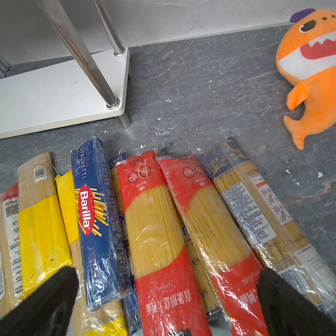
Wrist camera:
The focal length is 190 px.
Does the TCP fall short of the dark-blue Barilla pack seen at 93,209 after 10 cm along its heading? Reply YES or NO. YES.
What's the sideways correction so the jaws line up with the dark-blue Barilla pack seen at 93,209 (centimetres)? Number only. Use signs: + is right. -12
